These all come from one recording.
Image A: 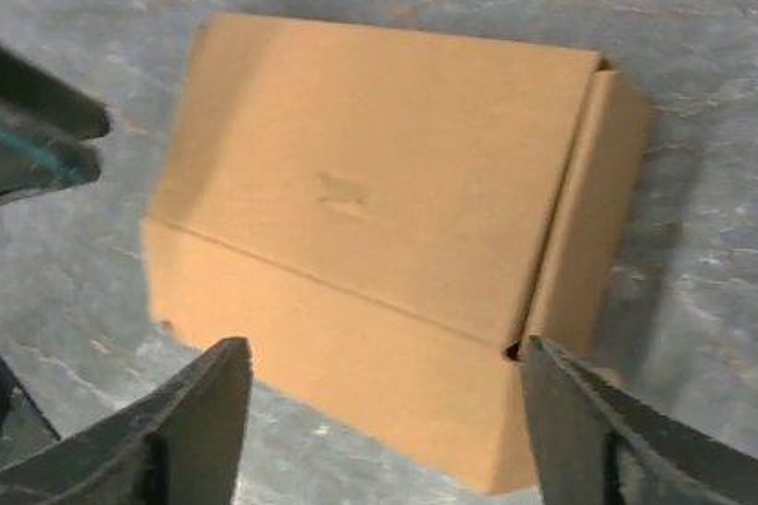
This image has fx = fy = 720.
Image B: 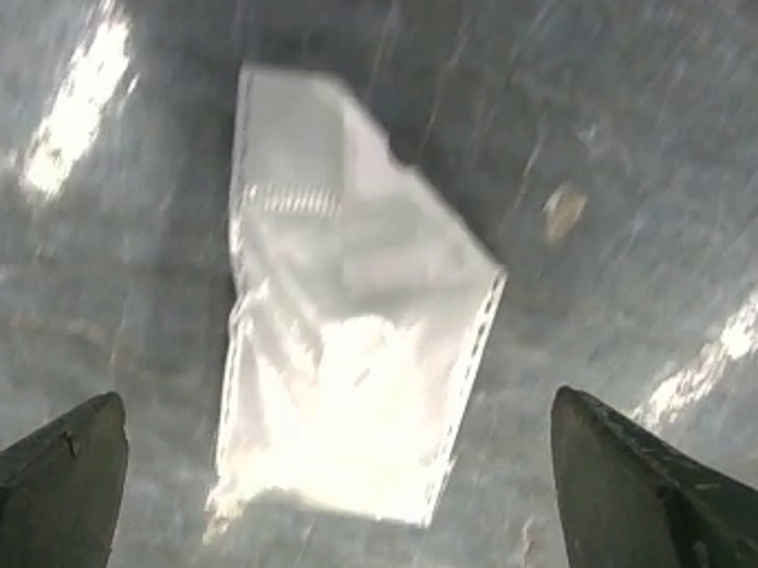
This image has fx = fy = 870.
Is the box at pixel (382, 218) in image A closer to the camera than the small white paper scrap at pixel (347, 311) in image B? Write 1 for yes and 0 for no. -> 0
